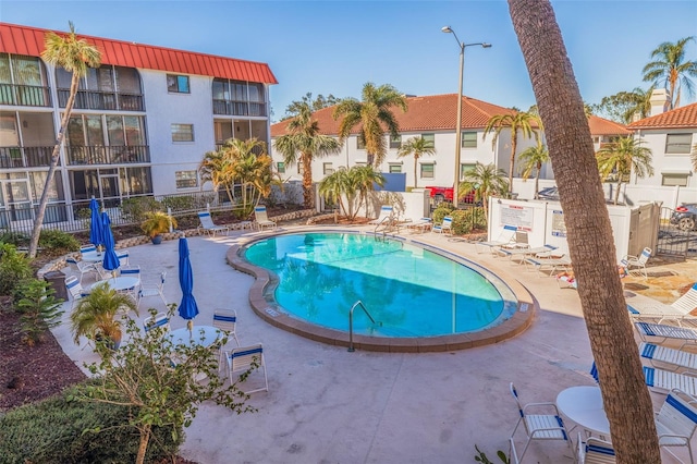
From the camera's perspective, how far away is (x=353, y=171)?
74.0 ft

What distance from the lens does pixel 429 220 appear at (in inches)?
835

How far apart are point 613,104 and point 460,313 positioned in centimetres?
6950

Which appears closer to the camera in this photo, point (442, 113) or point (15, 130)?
point (15, 130)

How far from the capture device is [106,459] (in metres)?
4.75

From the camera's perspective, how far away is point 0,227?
720 inches

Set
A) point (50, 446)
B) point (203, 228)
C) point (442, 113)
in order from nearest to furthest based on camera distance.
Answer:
point (50, 446) < point (203, 228) < point (442, 113)

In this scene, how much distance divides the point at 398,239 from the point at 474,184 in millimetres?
3990

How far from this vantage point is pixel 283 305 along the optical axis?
12.3 meters

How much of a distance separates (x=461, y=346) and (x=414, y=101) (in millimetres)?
36198

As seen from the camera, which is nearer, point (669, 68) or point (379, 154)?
point (379, 154)

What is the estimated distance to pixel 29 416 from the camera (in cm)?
488

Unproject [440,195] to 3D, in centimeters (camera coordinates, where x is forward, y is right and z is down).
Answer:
(2955, 602, -239)

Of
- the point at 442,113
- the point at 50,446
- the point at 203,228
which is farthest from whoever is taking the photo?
the point at 442,113

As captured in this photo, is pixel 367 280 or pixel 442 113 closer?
pixel 367 280

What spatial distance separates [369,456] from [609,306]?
366 cm

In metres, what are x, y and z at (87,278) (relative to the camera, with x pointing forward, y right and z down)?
(14.12, -8.16, 1.45)

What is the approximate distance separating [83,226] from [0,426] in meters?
17.5

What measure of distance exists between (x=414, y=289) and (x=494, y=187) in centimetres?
764

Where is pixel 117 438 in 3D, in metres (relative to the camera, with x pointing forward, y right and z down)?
(4.74, -2.43, 2.17)

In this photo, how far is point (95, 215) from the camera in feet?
43.4

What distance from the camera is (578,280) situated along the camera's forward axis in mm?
3541

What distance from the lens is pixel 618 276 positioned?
3.55m
